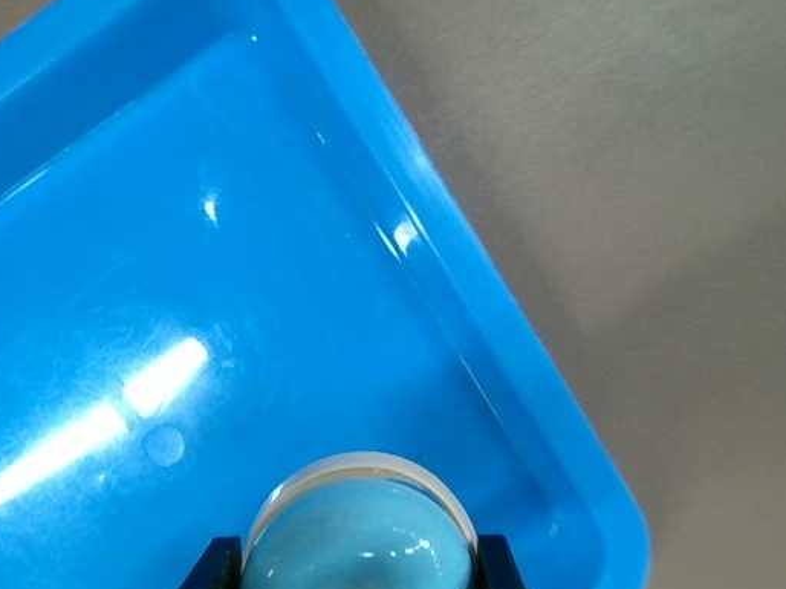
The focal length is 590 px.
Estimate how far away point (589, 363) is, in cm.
21.7
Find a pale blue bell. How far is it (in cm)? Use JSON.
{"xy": [358, 572], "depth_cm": 12.5}
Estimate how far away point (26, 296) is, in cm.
22.1
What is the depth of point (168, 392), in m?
0.224
